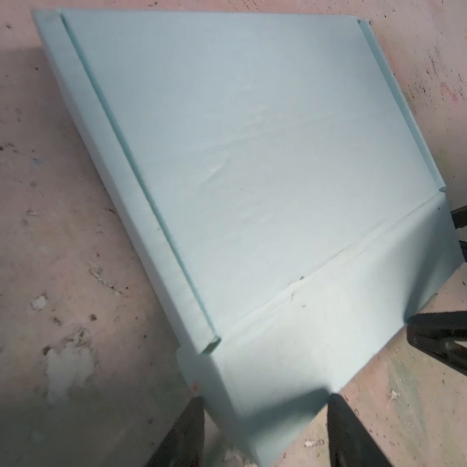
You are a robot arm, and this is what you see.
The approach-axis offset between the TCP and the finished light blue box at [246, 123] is 4.8 cm.
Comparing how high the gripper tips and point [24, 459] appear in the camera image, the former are higher.
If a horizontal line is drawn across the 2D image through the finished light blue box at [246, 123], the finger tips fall below it.
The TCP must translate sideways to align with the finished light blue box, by 0.5 cm to the left.
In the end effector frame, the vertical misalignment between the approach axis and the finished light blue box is 8.5 cm up.
